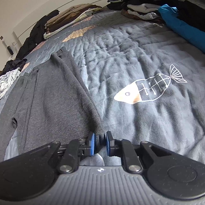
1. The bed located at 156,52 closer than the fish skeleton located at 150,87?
No
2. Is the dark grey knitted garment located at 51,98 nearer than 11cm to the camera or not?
No
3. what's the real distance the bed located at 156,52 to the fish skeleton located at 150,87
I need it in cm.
I'd say 10.5cm.
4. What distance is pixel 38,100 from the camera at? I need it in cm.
The depth is 28.7cm.
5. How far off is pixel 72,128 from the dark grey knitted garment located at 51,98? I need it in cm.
The distance is about 13.4cm.
